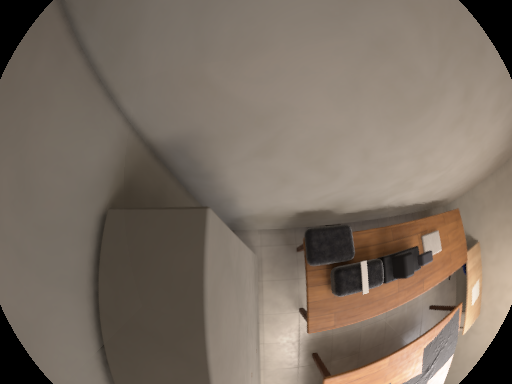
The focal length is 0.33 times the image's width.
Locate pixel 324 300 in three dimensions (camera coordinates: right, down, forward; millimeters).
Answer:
(584, 925, 1148)

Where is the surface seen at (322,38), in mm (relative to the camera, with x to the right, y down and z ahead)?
(175, -403, 287)

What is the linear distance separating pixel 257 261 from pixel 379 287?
1438mm

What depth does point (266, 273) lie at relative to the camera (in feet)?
6.349

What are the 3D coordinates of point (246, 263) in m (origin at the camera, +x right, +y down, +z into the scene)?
(-0.056, 0.418, 0.925)

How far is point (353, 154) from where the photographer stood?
75.0cm

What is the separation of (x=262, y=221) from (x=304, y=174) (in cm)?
99.9

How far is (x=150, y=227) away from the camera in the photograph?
0.353m

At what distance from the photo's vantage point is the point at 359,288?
1010 millimetres

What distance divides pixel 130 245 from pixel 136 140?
0.462m

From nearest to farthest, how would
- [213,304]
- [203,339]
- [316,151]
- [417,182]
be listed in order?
[203,339] → [213,304] → [316,151] → [417,182]

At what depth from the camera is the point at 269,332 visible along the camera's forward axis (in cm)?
158.6

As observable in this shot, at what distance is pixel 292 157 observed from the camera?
2.587 feet

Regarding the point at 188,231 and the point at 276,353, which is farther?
the point at 276,353

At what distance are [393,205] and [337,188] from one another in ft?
3.908

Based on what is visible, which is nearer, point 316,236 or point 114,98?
point 114,98

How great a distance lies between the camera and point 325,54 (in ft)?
1.085

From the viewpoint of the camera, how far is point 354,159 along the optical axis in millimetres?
789

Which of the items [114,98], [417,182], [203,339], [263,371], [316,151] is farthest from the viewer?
[263,371]

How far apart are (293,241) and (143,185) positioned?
1.882 metres

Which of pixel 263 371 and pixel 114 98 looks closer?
pixel 114 98

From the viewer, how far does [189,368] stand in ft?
0.663

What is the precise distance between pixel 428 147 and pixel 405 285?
1.409 meters
